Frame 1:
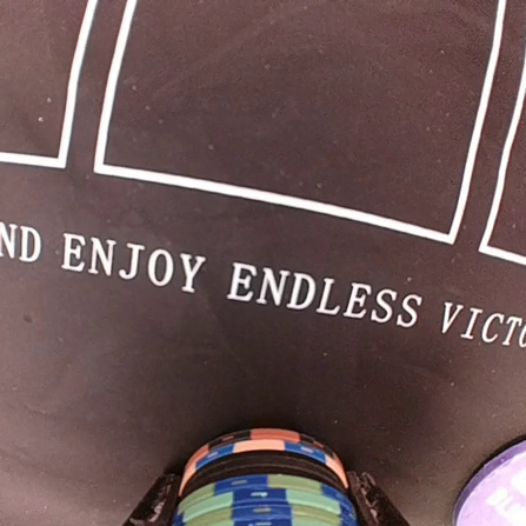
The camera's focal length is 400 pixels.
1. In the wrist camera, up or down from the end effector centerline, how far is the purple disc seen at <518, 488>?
0.8 cm down.
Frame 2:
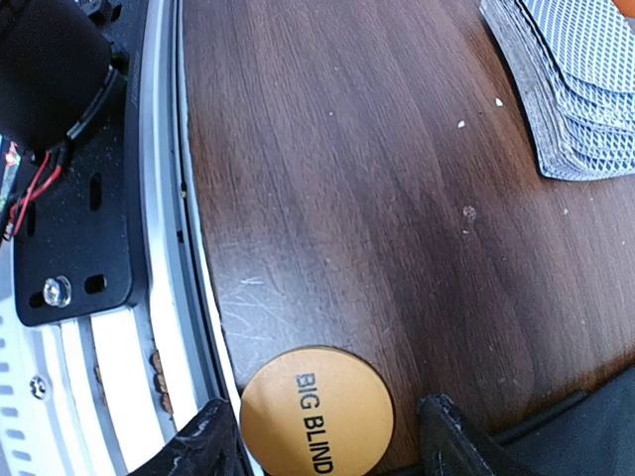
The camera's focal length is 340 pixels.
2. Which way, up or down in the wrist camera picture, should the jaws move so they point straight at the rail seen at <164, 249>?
Up.
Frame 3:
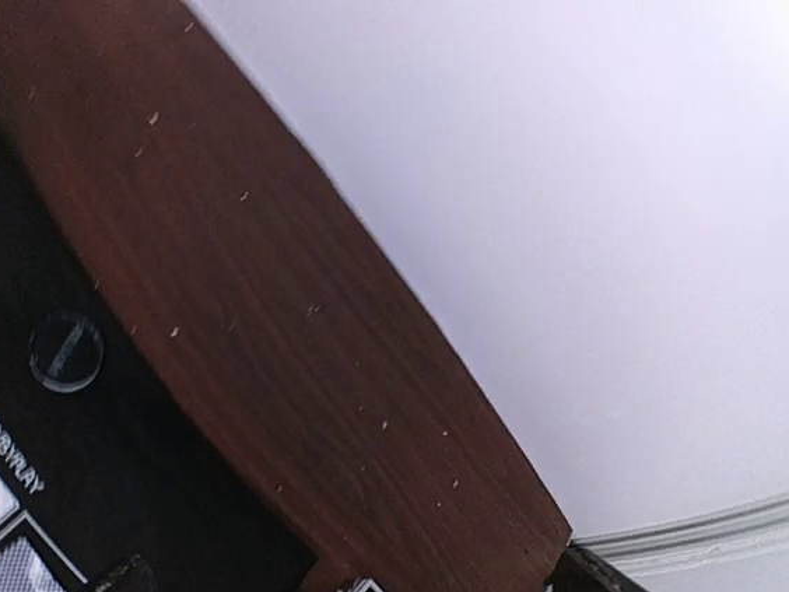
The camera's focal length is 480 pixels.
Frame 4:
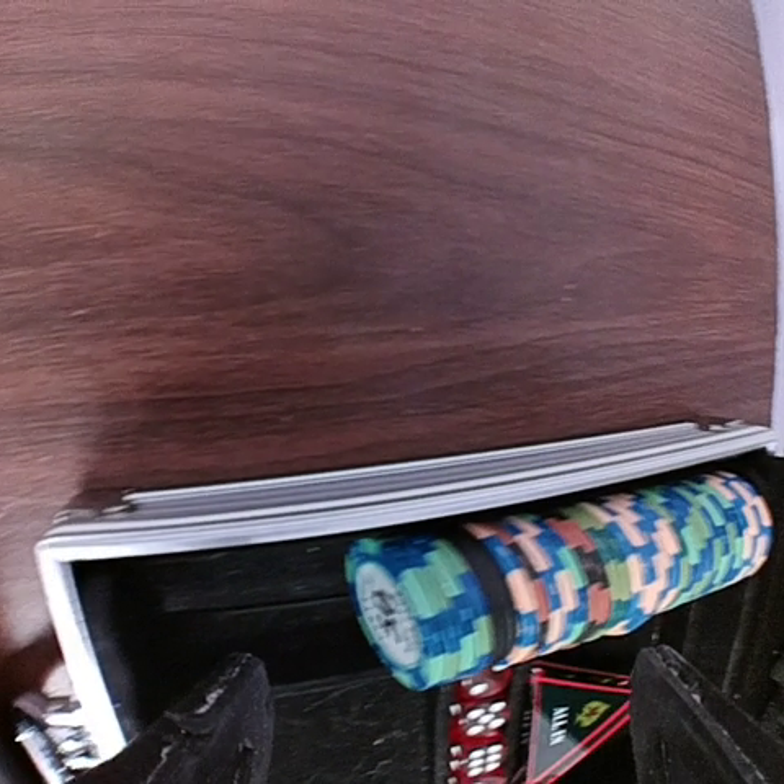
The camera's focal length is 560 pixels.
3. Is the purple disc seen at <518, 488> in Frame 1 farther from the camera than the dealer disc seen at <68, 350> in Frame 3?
No.
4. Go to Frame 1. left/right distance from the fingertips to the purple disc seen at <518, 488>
7.7 cm right.
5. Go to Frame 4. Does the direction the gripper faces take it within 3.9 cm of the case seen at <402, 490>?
Yes.
